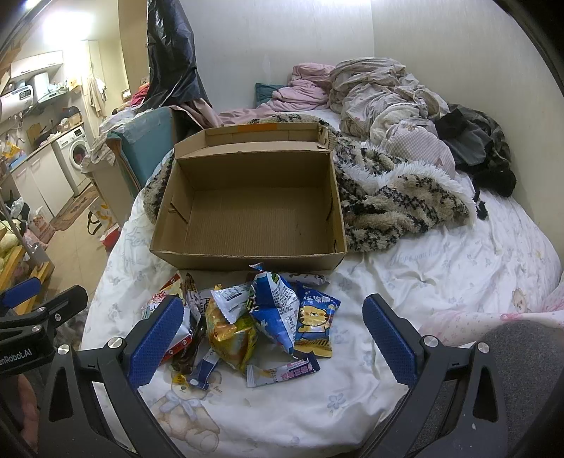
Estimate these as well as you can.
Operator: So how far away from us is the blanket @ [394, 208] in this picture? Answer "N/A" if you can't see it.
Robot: 35 cm
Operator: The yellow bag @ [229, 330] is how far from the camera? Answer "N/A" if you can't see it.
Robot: 22 cm
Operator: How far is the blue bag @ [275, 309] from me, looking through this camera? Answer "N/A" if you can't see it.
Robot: 21 cm
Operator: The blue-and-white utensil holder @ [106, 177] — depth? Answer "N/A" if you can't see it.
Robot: N/A
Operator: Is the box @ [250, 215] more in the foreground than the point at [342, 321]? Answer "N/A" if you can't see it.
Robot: No
